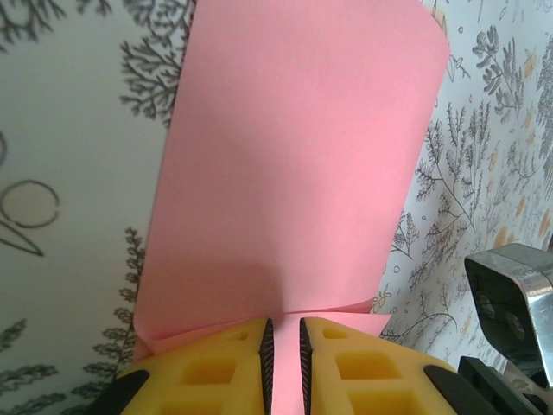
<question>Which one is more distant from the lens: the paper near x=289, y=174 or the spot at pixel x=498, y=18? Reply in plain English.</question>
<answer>Of the paper near x=289, y=174 and the spot at pixel x=498, y=18, the one with the larger depth is the spot at pixel x=498, y=18.</answer>
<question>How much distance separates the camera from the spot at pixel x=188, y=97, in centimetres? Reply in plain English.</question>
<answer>The spot at pixel x=188, y=97 sits 6.2 cm from the camera.</answer>
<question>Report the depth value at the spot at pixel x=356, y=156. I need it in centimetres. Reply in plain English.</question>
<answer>The spot at pixel x=356, y=156 is at a depth of 10.2 cm.</answer>
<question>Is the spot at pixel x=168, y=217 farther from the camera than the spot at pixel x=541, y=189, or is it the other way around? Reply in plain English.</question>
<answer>Of the spot at pixel x=168, y=217 and the spot at pixel x=541, y=189, the one with the larger depth is the spot at pixel x=541, y=189.</answer>
